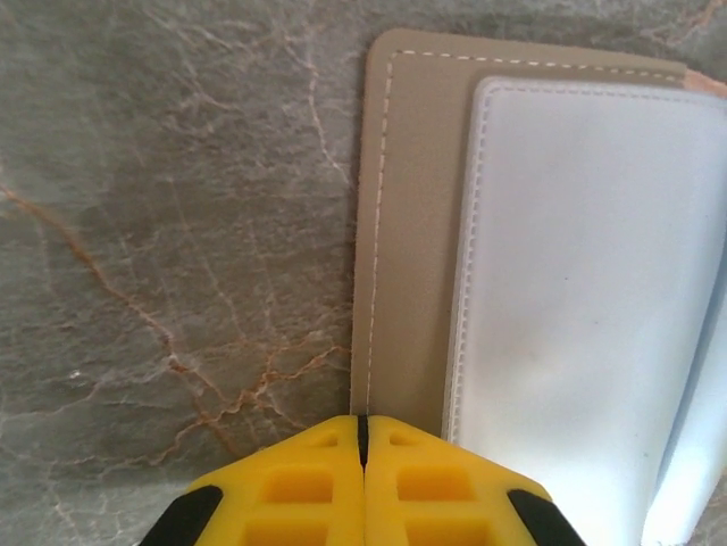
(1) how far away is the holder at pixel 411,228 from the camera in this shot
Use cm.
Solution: 8.2 cm from the camera.
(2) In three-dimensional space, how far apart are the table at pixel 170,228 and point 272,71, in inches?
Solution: Approximately 1.2 in.
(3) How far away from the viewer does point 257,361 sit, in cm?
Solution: 8.5 cm.
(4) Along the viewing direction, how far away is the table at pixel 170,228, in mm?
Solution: About 72 mm.
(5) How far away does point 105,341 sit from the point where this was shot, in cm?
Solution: The depth is 7.5 cm.
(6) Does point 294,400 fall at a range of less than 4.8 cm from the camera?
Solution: no
